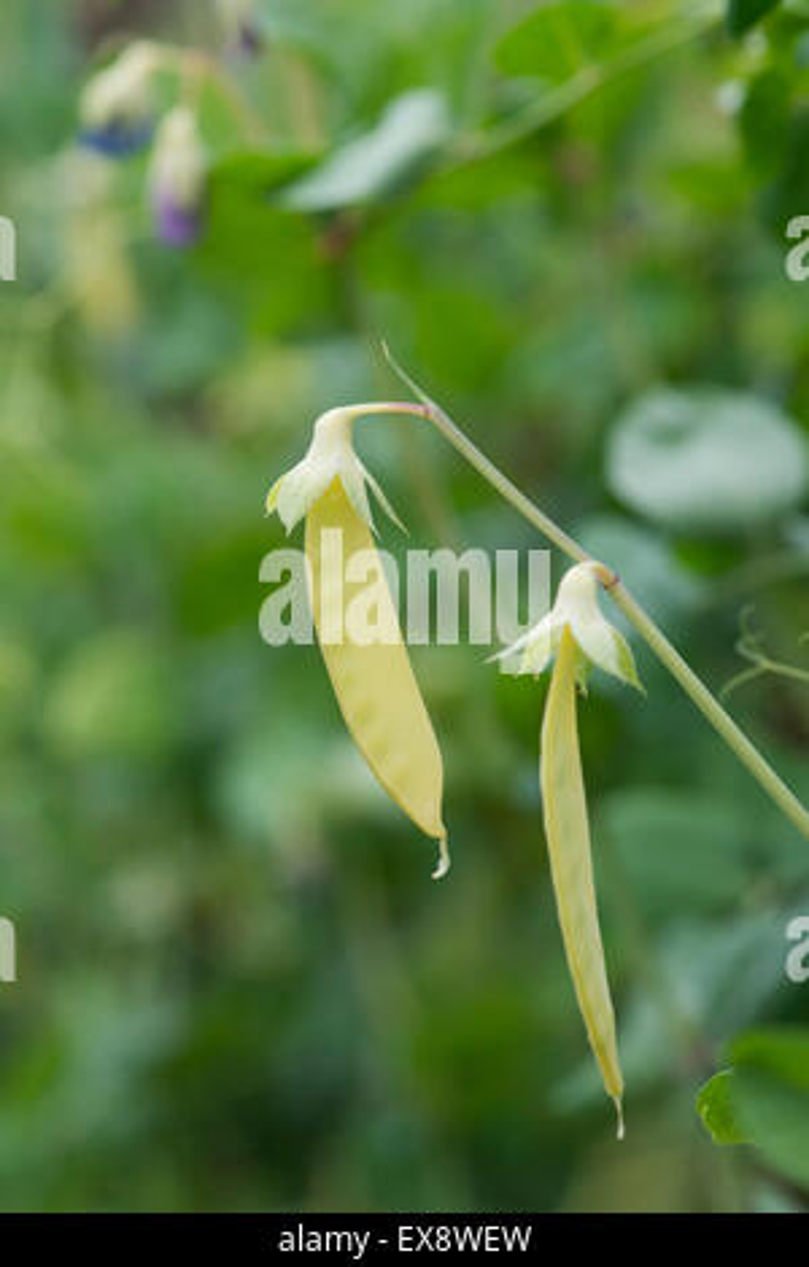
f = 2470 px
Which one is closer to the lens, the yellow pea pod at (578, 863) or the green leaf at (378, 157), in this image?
Pretty sure it's the yellow pea pod.
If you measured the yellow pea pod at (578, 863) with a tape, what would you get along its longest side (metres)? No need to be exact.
I'd guess 0.07 metres.
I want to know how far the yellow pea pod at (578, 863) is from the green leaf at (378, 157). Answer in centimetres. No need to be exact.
Best guess: 17 centimetres.
